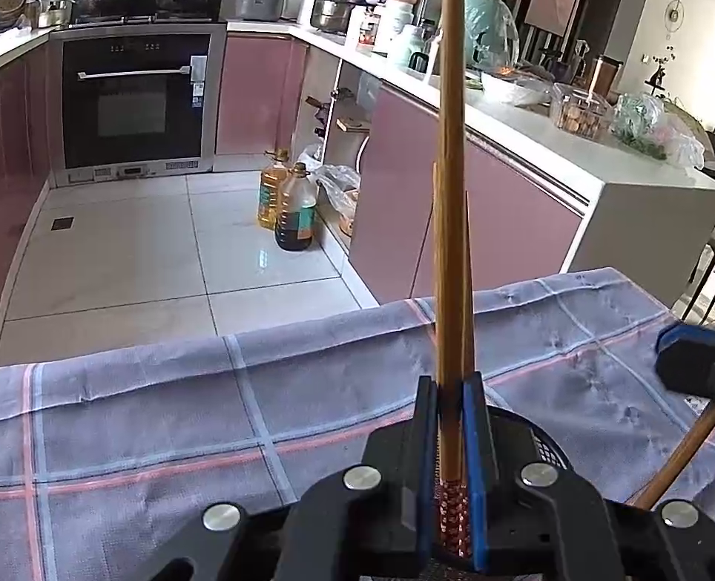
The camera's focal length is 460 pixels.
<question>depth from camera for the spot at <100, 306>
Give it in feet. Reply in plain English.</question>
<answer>Maybe 4.6 ft.</answer>
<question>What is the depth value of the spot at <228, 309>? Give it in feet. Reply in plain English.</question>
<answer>Depth: 5.0 ft.</answer>
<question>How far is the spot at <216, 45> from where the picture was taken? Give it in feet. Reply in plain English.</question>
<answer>Estimated at 6.2 ft.</answer>
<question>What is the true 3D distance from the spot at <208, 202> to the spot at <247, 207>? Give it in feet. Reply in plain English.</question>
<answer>~0.7 ft</answer>
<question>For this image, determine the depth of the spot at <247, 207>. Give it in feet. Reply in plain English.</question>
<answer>The depth is 6.8 ft.</answer>
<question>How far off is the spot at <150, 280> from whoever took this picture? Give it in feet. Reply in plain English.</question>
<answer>That's 5.1 ft.</answer>
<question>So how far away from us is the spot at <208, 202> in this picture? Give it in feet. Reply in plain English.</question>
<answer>It's roughly 6.8 ft from the lens.</answer>
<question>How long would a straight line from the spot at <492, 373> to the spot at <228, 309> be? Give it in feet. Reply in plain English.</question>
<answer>Estimated: 4.2 ft.</answer>
